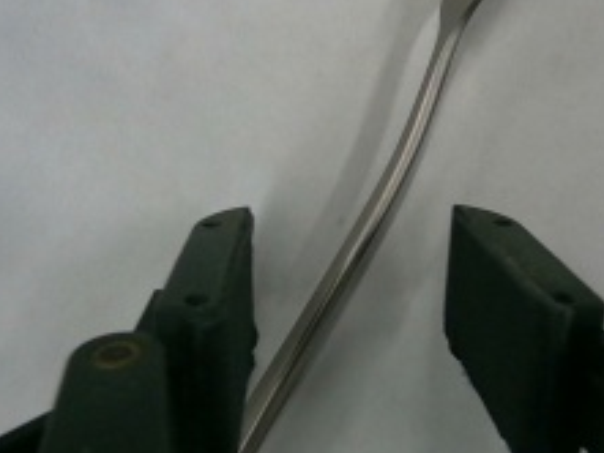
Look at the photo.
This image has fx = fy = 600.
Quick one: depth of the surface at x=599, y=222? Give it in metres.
It's roughly 0.123m from the lens.

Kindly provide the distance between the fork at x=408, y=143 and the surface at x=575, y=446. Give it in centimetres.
Estimated: 6.5cm.

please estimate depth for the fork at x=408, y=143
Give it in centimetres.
I'd estimate 12.0cm.

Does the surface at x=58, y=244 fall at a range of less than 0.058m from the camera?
no

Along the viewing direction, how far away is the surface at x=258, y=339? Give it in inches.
Close to 4.8in.

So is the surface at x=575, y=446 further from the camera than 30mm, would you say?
yes

